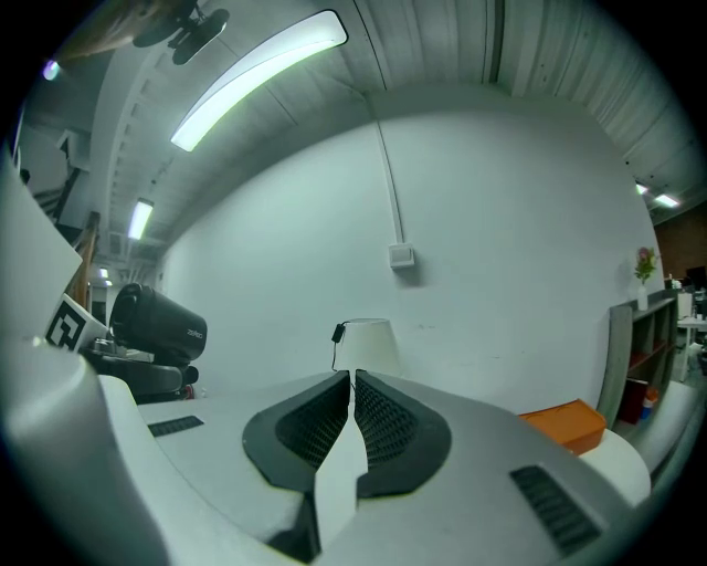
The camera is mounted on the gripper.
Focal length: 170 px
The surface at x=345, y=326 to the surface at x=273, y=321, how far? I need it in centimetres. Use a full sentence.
A straight line from the surface at x=345, y=326 to the surface at x=273, y=321 would be 49.8 centimeters long.
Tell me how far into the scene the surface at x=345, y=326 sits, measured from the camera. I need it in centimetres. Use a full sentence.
The camera is separated from the surface at x=345, y=326 by 49.9 centimeters.
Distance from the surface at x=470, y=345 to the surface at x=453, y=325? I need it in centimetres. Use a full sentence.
In the real scene, the surface at x=453, y=325 and the surface at x=470, y=345 are separated by 9.8 centimeters, point to point.
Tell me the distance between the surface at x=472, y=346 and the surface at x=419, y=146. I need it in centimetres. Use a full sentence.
Going straight from the surface at x=472, y=346 to the surface at x=419, y=146 covers 90.0 centimeters.
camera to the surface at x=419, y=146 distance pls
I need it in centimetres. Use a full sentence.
The surface at x=419, y=146 sits 63.5 centimeters from the camera.
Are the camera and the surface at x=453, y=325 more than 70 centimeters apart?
no
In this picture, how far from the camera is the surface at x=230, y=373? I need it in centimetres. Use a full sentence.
Relative to the camera, the surface at x=230, y=373 sits at a depth of 91.3 centimeters.
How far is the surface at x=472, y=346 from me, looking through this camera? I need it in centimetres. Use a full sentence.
The depth at the surface at x=472, y=346 is 50.7 centimeters.
